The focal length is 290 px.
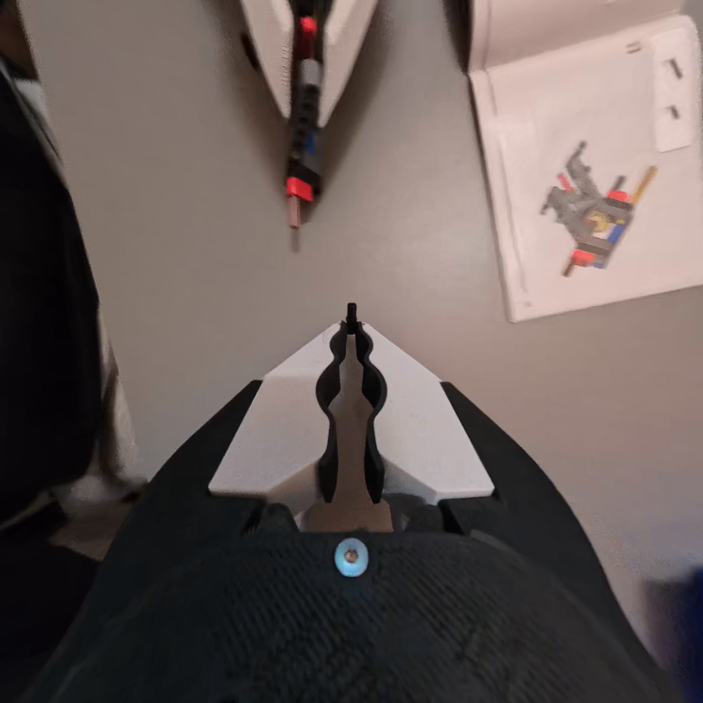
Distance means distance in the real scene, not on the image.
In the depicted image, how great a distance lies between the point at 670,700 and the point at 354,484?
154mm

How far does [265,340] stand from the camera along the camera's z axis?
18.3 centimetres

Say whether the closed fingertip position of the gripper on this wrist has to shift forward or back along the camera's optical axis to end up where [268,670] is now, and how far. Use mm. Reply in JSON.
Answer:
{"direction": "back", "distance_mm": 114}

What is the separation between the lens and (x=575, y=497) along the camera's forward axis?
171mm

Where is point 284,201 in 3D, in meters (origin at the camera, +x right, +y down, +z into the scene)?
(-0.040, -0.090, 0.176)

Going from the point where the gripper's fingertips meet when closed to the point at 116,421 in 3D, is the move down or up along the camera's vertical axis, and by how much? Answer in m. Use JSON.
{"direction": "down", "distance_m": 0.078}

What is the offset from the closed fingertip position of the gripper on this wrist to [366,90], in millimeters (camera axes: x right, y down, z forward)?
(9, -133, 14)

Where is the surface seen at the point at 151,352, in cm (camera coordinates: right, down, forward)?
(-12.9, 0.1, 19.1)

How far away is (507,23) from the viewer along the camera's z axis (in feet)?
0.48

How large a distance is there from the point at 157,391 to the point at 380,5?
0.856ft

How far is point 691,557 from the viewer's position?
0.17 meters

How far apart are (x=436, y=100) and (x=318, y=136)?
0.07m

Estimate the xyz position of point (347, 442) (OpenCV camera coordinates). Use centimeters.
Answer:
(-0.2, 5.6, 18.2)

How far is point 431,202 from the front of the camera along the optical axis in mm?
168

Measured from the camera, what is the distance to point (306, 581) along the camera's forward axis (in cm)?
4.7

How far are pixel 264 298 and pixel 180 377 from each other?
0.249 feet

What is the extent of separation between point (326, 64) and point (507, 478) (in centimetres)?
14.8

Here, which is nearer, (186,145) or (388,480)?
(388,480)

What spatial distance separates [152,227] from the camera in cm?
18.5

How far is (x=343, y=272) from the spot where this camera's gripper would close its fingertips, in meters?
0.04

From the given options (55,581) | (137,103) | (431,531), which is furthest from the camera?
(55,581)

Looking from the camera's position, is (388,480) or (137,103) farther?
(137,103)

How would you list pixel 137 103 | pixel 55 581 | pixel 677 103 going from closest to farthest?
pixel 677 103 < pixel 137 103 < pixel 55 581

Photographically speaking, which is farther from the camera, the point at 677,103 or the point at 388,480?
the point at 677,103

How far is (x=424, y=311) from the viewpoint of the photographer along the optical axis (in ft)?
0.57

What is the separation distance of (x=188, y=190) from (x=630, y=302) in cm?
26.3

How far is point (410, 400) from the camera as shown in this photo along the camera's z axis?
87 mm
